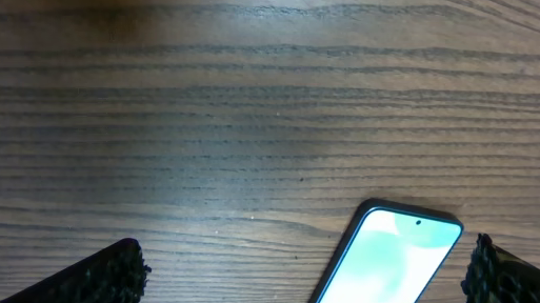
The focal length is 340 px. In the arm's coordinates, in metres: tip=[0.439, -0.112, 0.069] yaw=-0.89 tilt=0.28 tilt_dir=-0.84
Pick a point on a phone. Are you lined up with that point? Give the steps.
Phone: pixel (400, 237)
Spot straight below the gripper: (265, 143)
Offset right in the picture ~ 0.076 m
Offset up in the picture ~ -0.068 m
Picture right, in the arm's axes = (cos(yaw), sin(yaw)) = (cos(-0.89), sin(-0.89)) = (0.629, -0.777)
Picture up, in the arm's axes = (-sin(yaw), cos(yaw)) = (0.777, 0.629)
Move = offset right * picture right + offset up * picture up = 0.076 * (0.629, -0.777) + (-0.068) * (0.777, 0.629) = (-0.005, -0.102) m
New position = tip + move = (0.439, -0.112) + (-0.005, -0.102) = (0.434, -0.214) m
Length of the move = sqrt((-0.005)**2 + (-0.102)**2) = 0.102 m
Lined up (within 0.02 m)? 0.102 >= 0.02, so no
